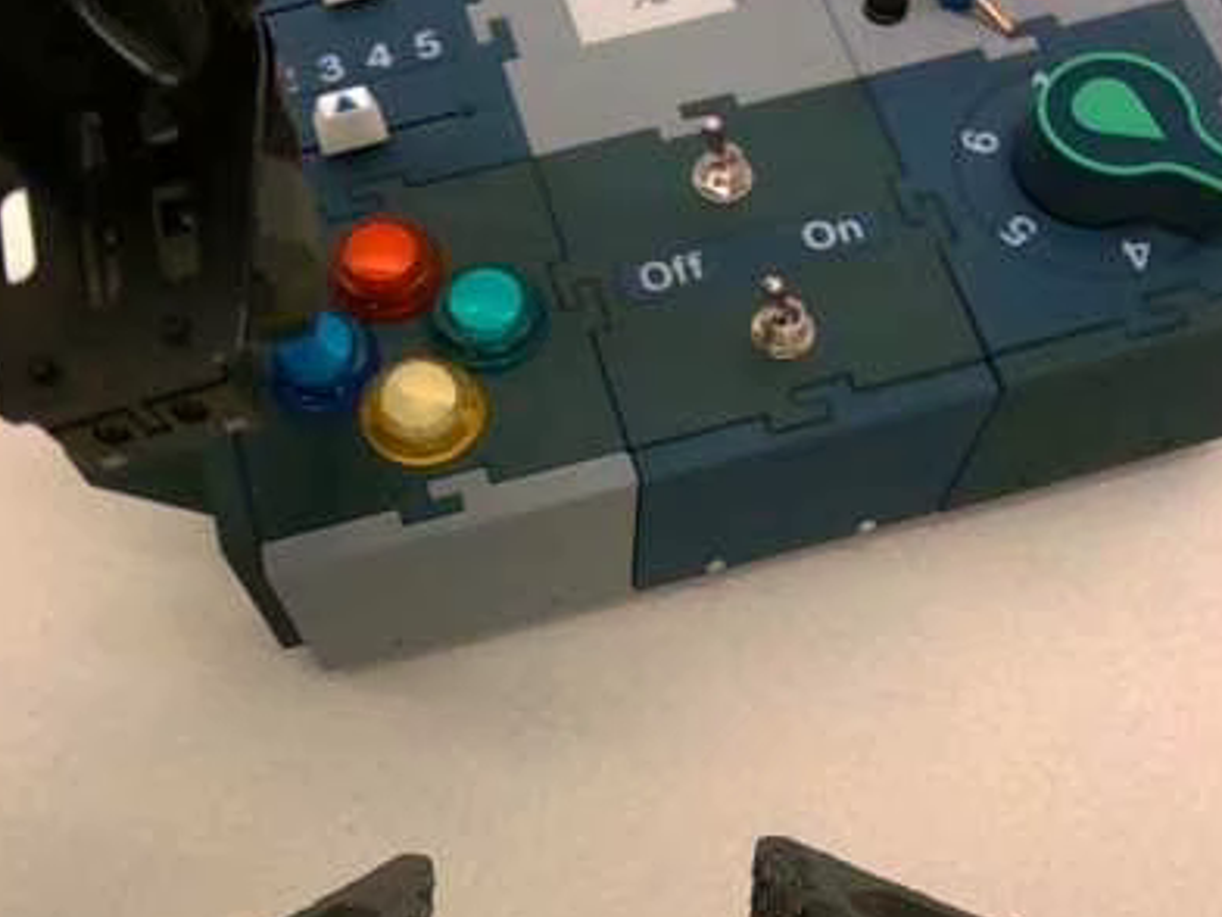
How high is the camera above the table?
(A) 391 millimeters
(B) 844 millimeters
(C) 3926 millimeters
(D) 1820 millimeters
A

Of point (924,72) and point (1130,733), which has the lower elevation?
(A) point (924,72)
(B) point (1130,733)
B

